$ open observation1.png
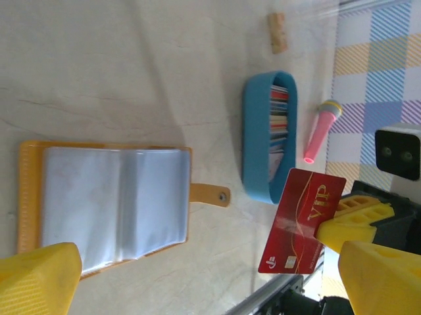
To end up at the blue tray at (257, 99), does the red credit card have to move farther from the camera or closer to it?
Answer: farther
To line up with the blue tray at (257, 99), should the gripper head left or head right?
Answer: right
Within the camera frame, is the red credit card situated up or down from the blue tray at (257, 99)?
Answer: down
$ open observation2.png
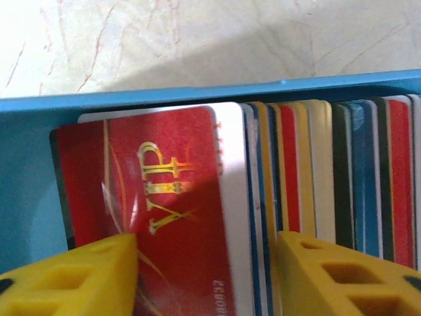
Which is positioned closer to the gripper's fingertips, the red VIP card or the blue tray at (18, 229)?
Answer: red VIP card
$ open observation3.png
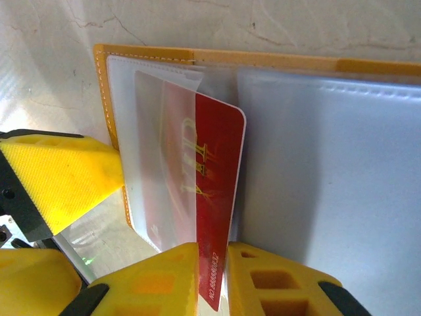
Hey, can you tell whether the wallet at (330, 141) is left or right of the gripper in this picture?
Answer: right
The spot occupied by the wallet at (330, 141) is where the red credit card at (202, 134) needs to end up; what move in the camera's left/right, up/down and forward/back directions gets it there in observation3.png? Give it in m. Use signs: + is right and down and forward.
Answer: [0.030, 0.003, -0.019]
